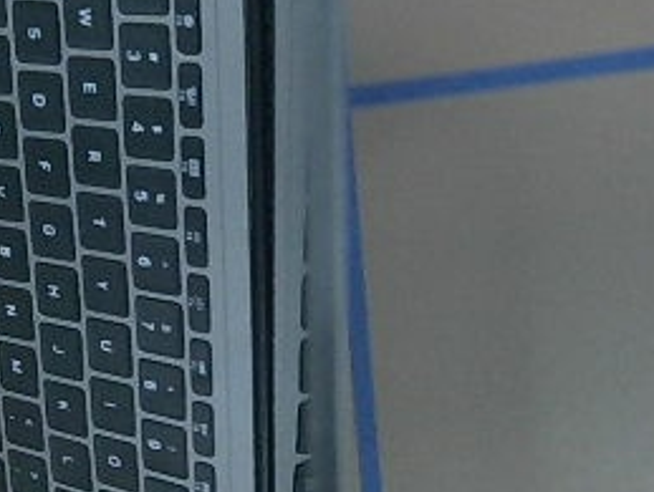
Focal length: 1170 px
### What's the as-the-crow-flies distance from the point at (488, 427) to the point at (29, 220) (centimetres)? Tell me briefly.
The actual distance between the point at (488, 427) and the point at (29, 220) is close to 27.9cm.

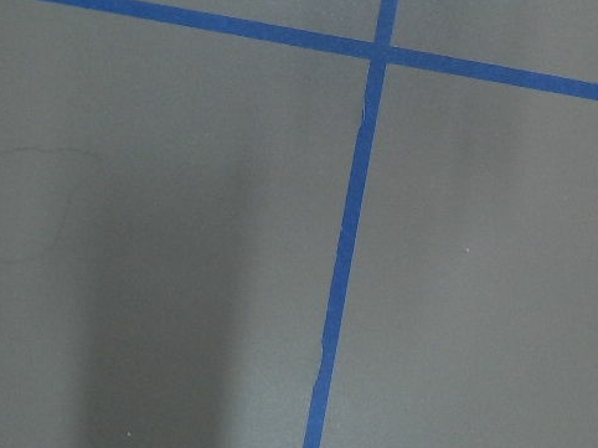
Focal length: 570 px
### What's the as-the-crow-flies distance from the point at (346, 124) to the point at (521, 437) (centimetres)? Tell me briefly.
The actual distance between the point at (346, 124) and the point at (521, 437) is close to 22.2cm.

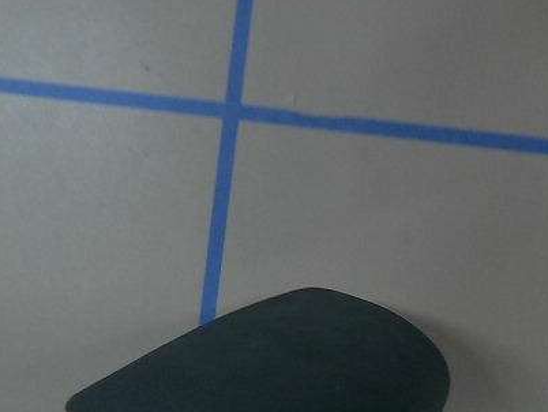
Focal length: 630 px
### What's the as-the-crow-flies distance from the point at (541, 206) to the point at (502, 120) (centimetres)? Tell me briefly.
The actual distance between the point at (541, 206) and the point at (502, 120) is close to 5.4cm.

